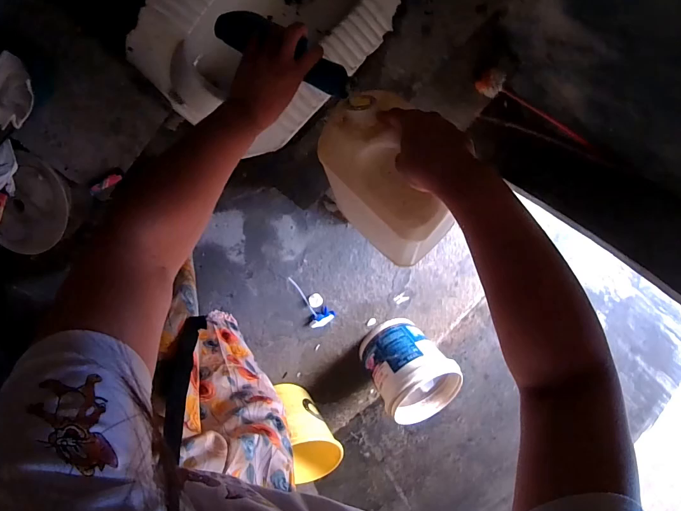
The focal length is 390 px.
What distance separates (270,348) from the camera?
52.61 inches

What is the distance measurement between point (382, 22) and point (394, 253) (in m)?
0.52

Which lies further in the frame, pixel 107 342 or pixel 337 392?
pixel 337 392

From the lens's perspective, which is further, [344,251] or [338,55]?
[344,251]

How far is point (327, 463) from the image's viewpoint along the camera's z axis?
141.1cm

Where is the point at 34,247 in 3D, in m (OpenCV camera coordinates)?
(-0.660, 0.009, 0.657)

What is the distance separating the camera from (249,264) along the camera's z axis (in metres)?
1.12

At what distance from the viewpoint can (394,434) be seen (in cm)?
165.1

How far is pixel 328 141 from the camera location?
428mm

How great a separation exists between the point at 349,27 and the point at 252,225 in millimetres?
587

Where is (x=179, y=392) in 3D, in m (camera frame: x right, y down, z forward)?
(-0.195, 0.174, 0.434)

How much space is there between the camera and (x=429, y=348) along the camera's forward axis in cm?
140.7

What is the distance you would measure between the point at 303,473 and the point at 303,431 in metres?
0.29

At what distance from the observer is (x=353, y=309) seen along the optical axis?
4.591ft

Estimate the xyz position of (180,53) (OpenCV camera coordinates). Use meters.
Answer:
(-0.308, -0.376, 0.626)

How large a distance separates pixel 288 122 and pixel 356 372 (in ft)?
3.76

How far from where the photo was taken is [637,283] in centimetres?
125.9

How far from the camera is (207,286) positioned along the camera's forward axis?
1105 millimetres

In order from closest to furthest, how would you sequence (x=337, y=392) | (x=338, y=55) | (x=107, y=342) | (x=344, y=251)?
(x=107, y=342)
(x=338, y=55)
(x=344, y=251)
(x=337, y=392)

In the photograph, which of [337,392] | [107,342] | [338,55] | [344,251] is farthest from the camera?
[337,392]

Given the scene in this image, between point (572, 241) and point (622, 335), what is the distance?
0.53 m

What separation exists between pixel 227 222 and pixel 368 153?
714 mm
